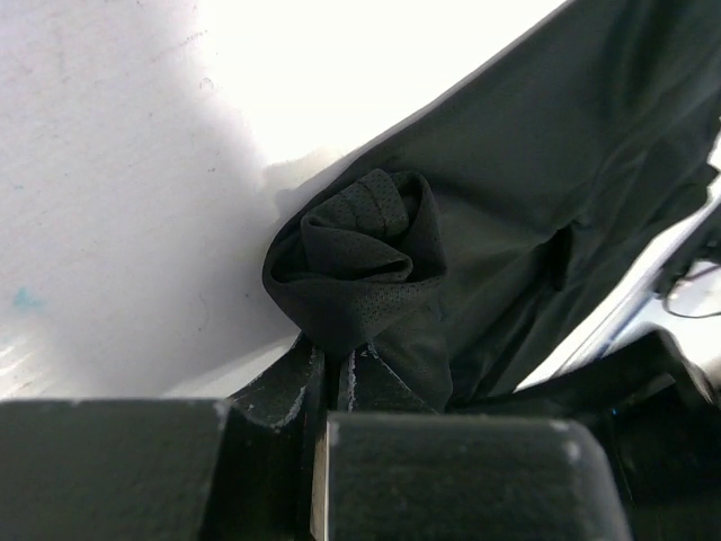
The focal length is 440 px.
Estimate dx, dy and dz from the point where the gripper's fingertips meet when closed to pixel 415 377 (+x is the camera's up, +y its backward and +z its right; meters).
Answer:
(-0.026, -0.035, 0.029)

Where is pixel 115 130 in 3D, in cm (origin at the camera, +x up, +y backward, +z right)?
(2.8, -8.4, -4.7)

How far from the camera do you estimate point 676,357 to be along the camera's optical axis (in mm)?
191

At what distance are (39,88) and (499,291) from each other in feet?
0.669

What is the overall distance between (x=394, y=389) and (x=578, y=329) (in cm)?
35.4

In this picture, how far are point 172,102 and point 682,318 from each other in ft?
2.441

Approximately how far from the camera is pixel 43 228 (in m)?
0.085

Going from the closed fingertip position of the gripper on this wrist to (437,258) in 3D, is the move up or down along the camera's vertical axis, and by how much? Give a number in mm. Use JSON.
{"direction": "up", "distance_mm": 22}

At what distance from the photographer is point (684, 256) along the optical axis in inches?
19.08

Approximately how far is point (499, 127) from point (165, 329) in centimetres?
12.9

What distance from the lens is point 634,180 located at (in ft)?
0.839

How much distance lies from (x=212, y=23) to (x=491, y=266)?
14.9 cm

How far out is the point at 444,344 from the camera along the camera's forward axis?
0.201 meters

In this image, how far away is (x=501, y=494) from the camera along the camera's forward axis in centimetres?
3.0

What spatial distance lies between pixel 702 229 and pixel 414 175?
493mm

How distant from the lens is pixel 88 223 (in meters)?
0.089

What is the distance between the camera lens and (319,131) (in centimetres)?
11.4

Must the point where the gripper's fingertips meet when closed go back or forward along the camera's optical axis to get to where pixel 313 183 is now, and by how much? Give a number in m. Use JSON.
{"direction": "back", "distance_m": 0.028}

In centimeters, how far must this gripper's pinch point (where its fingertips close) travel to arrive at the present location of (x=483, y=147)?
8.1

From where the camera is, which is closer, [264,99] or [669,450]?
[264,99]

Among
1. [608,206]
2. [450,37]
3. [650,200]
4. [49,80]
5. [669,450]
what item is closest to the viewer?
[49,80]

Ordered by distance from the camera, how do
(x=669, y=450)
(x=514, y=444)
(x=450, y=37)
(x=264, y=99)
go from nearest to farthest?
(x=514, y=444) → (x=264, y=99) → (x=450, y=37) → (x=669, y=450)

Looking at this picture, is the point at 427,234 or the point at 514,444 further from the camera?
the point at 427,234

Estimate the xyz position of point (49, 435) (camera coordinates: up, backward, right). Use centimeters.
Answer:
(-1.2, -3.2, -2.3)

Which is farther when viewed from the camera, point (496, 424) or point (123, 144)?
point (123, 144)

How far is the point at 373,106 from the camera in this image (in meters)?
0.121

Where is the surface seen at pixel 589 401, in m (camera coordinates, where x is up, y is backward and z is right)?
(-0.060, -0.205, 0.108)
